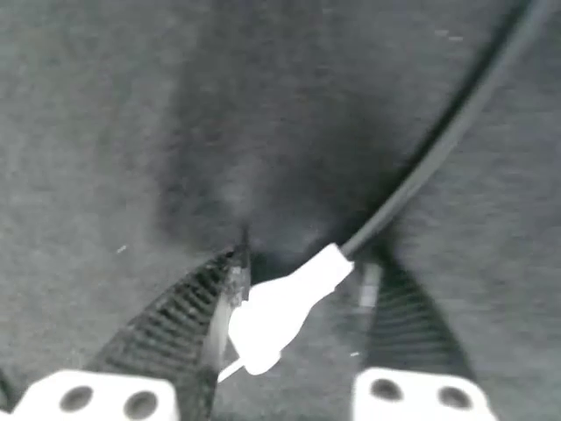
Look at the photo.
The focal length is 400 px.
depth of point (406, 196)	10cm.
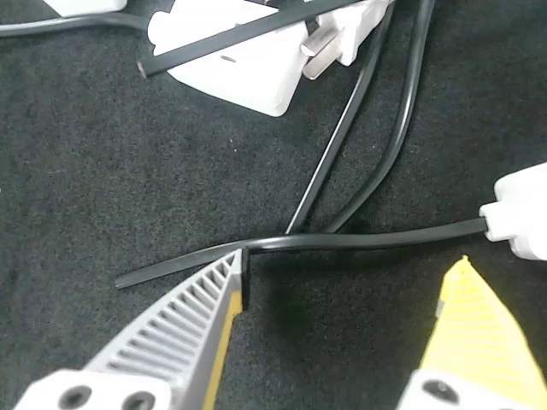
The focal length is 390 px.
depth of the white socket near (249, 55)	13cm.
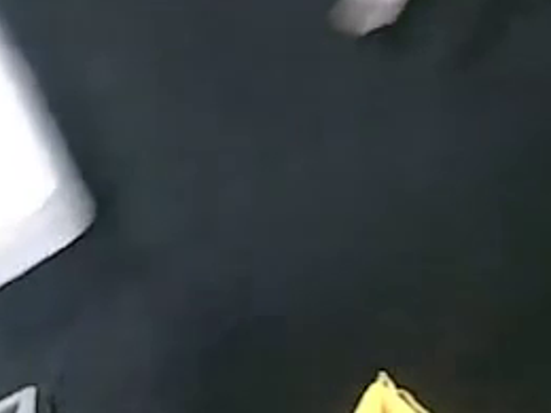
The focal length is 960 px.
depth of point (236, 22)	16cm.
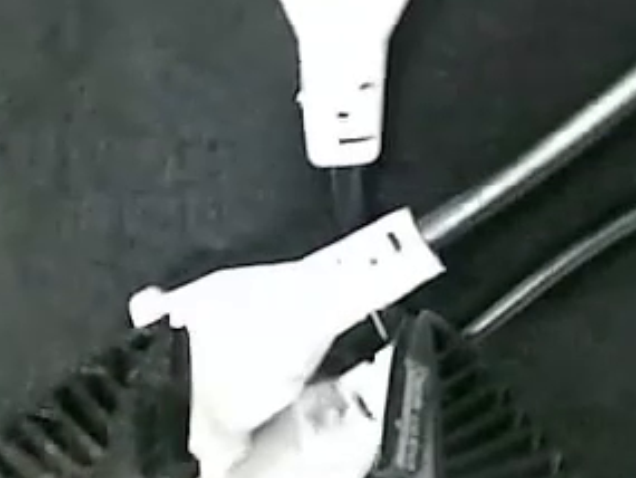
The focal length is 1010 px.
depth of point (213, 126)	13cm.
